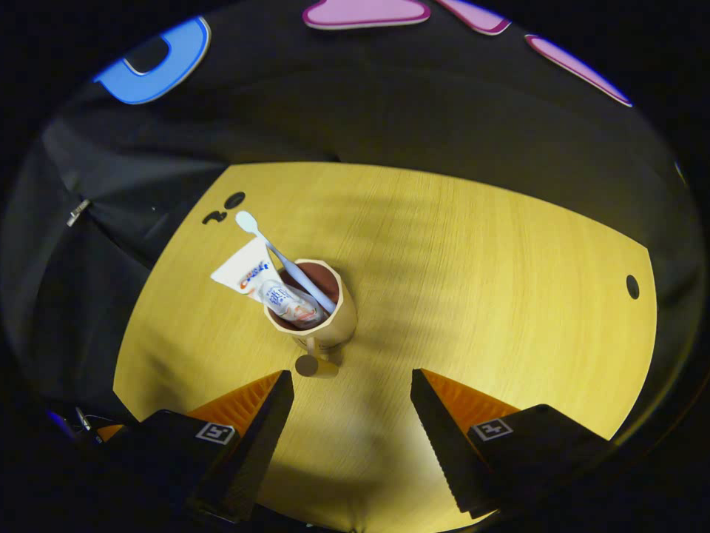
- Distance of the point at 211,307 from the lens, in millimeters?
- 332 millimeters
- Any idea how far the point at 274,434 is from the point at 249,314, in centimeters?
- 26 centimeters
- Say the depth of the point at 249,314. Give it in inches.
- 13 inches
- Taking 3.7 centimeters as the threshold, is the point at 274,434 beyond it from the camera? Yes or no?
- Yes
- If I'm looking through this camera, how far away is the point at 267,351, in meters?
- 0.29 meters
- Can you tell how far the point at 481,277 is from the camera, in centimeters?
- 29 centimeters
